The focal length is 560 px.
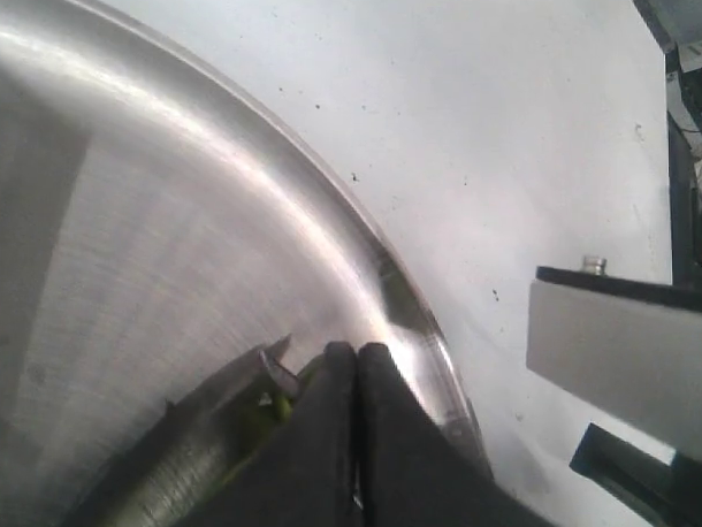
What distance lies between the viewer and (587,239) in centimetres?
31.1

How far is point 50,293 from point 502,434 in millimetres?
157

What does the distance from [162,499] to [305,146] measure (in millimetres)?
103

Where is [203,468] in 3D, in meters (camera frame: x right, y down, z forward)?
(-0.033, 0.045, 0.129)

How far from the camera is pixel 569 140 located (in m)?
0.335

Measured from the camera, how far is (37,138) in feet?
0.399

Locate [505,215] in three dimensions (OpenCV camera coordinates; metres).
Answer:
(0.070, -0.022, 0.257)

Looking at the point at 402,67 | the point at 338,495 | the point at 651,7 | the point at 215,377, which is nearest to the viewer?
the point at 338,495

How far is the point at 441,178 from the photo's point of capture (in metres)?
0.229

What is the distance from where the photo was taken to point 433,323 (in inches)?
7.51

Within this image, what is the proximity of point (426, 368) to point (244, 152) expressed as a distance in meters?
0.087

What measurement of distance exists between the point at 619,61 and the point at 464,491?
1.582ft

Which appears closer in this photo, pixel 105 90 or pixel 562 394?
pixel 105 90

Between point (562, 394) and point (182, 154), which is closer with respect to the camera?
point (182, 154)

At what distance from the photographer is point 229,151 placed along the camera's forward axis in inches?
5.94

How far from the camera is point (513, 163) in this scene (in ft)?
0.911

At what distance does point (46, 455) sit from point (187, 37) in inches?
4.42

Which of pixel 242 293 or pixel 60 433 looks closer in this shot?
pixel 60 433

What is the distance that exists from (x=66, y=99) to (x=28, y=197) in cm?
2.4

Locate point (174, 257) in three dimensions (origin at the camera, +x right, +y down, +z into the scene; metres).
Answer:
(-0.043, -0.002, 0.137)

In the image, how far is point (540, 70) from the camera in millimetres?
336

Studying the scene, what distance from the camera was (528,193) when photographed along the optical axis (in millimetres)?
279

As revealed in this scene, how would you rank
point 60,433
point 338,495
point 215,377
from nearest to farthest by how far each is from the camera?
point 338,495, point 60,433, point 215,377
